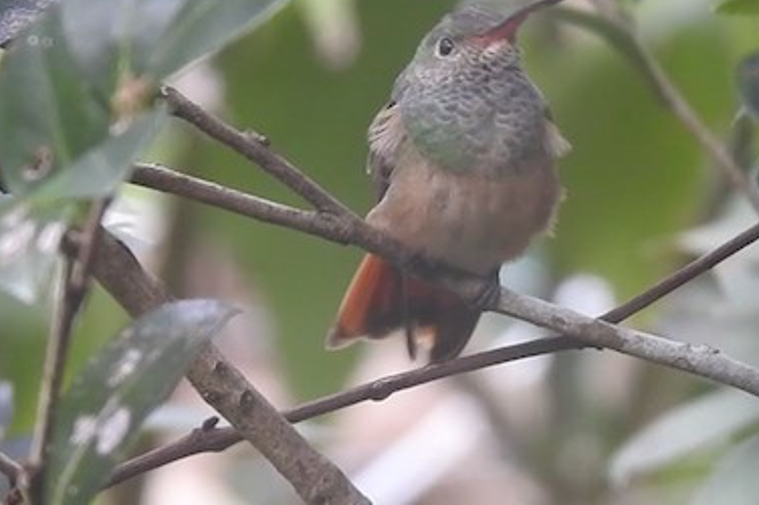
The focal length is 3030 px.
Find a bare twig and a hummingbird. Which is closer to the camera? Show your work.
Bare twig: at (453, 368), depth ≈ 54.0 cm
Hummingbird: at (453, 180), depth ≈ 61.3 cm
Comparison: 54.0 < 61.3
Answer: bare twig
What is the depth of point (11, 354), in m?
0.881
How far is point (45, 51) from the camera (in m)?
0.445
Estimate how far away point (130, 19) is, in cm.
44.5
